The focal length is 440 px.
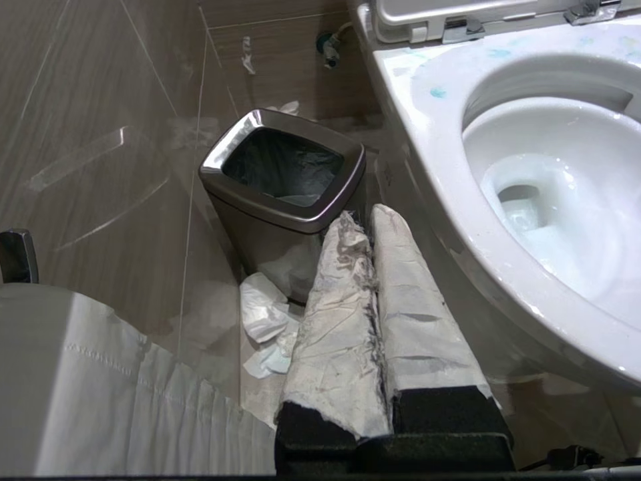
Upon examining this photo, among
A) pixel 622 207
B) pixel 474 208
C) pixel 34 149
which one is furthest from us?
pixel 622 207

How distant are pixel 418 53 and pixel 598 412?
59.2 centimetres

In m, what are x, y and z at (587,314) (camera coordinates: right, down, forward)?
(0.226, 0.063, 0.359)

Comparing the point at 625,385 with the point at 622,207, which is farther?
the point at 622,207

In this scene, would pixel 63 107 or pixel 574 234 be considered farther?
pixel 574 234

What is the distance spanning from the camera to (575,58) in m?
0.543

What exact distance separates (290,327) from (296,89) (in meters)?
0.590

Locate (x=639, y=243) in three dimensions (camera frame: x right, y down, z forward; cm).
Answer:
(39.9, 0.4, 53.3)

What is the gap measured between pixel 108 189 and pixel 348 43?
721mm

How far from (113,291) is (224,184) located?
275 mm

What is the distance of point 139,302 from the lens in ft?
1.484

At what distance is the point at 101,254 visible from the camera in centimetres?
39.3

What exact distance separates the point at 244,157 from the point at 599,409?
2.238ft

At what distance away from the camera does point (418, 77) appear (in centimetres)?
53.9

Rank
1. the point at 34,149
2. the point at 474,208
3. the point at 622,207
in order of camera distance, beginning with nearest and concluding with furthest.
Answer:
the point at 34,149 < the point at 474,208 < the point at 622,207

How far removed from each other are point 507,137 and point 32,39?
0.558 metres

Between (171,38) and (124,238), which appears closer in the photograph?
(124,238)

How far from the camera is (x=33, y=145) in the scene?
31.7cm

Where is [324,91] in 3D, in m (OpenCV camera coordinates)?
(0.013, -0.365, 1.071)

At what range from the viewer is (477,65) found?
1.777 ft

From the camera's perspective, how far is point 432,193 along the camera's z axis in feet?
1.497

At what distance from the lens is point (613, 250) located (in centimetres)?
54.8

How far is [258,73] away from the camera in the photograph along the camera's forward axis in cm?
100.9
